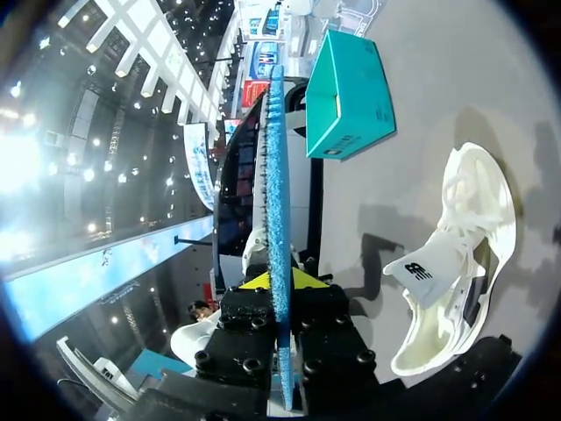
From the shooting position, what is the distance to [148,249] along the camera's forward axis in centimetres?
465.2

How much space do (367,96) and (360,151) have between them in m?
0.22

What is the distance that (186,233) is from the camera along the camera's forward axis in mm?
6149

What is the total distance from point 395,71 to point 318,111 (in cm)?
42.0

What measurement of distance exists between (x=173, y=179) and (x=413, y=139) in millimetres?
7080

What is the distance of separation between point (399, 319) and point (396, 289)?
7.0cm

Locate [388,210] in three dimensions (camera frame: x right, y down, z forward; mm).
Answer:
(241, 21, 382)

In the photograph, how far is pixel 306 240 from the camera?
105.11 inches

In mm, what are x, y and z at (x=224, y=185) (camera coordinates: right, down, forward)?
(-877, -244, 2642)

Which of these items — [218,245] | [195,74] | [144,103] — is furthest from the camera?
[195,74]

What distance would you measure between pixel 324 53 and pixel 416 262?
58.8 centimetres

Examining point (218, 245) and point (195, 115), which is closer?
point (218, 245)

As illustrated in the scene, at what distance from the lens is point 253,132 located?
8.784 feet

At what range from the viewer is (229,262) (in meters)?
2.59

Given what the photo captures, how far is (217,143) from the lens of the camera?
6.29 metres

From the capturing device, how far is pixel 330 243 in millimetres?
820

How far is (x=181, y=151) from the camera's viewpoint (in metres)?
6.09

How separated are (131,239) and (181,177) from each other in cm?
302.7

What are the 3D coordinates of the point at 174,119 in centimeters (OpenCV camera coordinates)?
(-403.4, -303.3, 551.2)

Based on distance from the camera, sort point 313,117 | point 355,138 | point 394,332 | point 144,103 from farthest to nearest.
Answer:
point 144,103, point 313,117, point 355,138, point 394,332

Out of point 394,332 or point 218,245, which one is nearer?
point 394,332

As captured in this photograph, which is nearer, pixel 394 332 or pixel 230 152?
pixel 394 332

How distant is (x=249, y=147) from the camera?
2.69 meters
